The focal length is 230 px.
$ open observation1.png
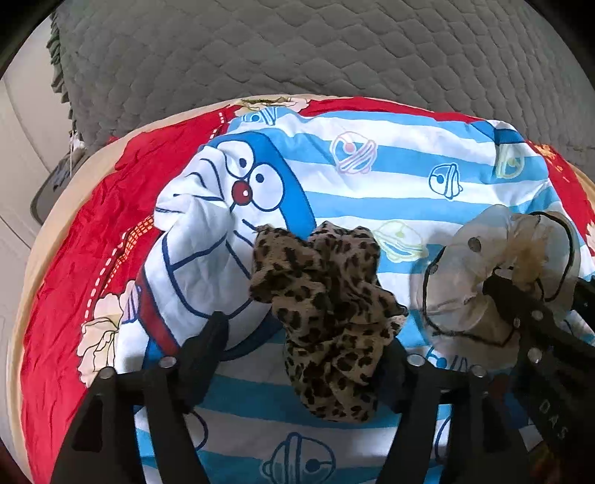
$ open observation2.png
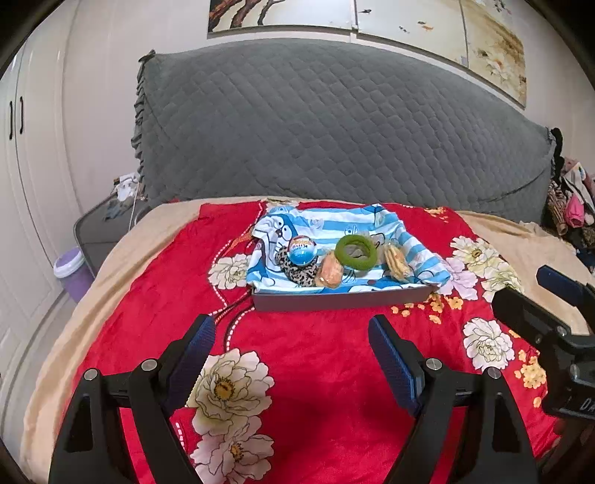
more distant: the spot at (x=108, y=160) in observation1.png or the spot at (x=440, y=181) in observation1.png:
spot at (x=108, y=160) in observation1.png
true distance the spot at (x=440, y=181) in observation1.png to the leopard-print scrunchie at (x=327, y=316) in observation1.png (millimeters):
158
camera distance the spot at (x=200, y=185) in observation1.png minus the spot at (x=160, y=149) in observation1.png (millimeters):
-104
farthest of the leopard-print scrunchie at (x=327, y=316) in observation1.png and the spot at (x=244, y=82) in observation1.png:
spot at (x=244, y=82) in observation1.png
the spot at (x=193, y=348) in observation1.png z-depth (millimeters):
81
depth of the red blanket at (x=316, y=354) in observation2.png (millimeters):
292
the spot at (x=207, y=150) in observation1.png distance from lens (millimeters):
152
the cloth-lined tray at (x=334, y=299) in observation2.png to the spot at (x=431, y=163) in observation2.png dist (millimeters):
697
